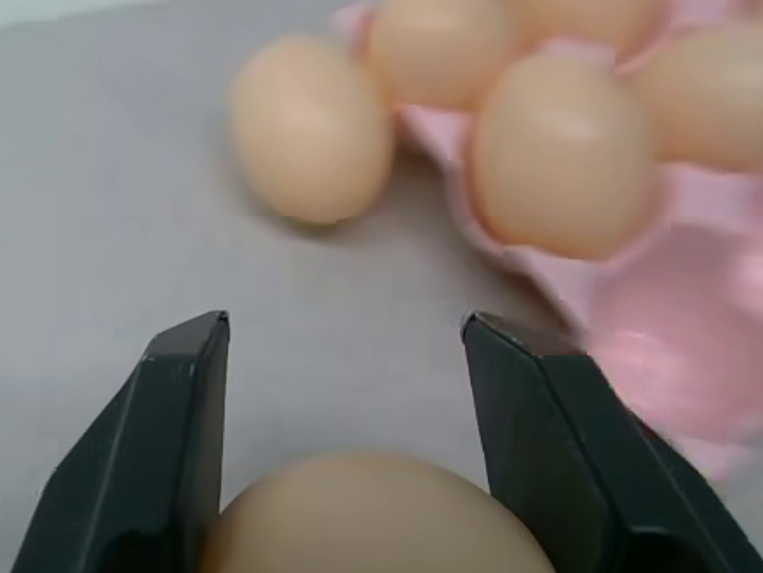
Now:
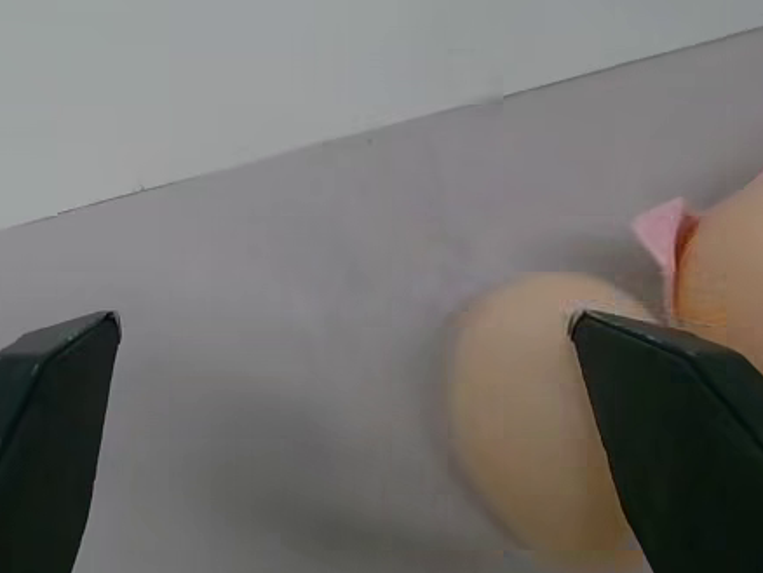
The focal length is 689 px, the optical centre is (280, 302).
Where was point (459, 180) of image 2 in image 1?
[238, 22]
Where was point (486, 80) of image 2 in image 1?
out of view
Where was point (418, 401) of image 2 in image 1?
[196, 139]
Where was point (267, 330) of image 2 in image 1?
[90, 100]
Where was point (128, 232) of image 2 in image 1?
out of view
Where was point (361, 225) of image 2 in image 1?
[165, 45]
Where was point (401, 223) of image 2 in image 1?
[194, 45]
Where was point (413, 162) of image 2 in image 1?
[206, 10]
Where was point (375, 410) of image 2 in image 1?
[165, 144]
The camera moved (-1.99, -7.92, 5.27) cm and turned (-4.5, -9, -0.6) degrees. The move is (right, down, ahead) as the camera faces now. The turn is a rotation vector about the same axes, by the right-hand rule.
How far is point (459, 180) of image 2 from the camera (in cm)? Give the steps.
In image 1: (238, 22)
Lens distortion: small
Without the rotation = (238, 22) rotated by (4.5, 9, 0.6) degrees = (350, -44)
Disparity in y = -44 - 180 = -224 px
Pixels from centre = -44 - 302 = -346 px
Depth = (focal length * move down - pixels from centre * move ahead) / disparity = (689 * (-7.92) - (-346) * 5.27) / (-224) = (-5456.88 - (-1823.42)) / (-224) = -3633.46 / (-224) = 16.2 cm
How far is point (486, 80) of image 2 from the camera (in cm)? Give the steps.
In image 1: out of view, so can't triangulate
Depth by eye ≈ 16.9 cm
